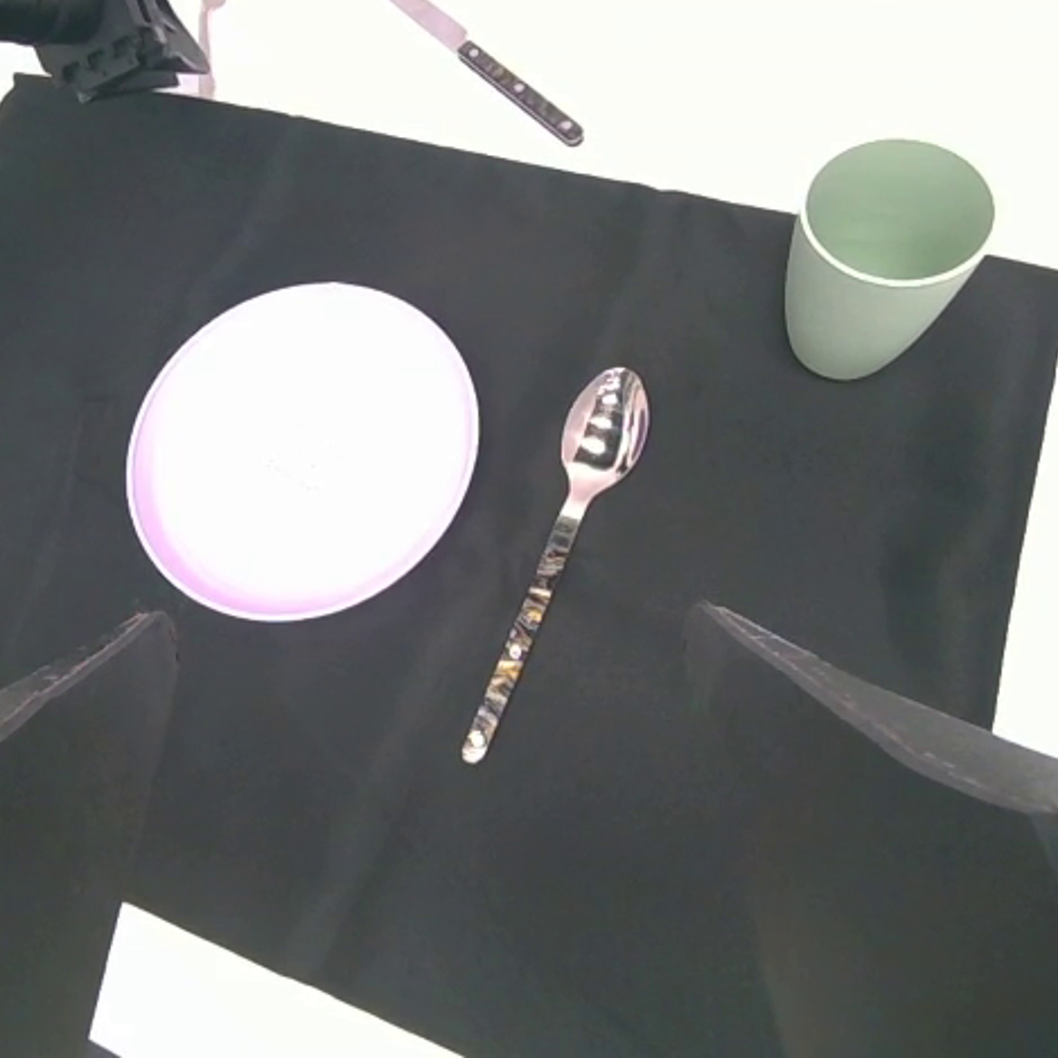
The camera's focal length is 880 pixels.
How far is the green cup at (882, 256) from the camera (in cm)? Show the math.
Real span ≈ 11.2 cm
Edges: (836, 378), (927, 142)
Span in the image = sqrt((927 - 836)^2 + (378 - 142)^2) = 253 px
Distance = focal length * real span / span in the image = 880 * 11.2 / 253 = 39.0 cm
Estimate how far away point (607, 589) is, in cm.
43.8
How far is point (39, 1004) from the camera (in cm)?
10.0
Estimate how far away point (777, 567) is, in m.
0.424
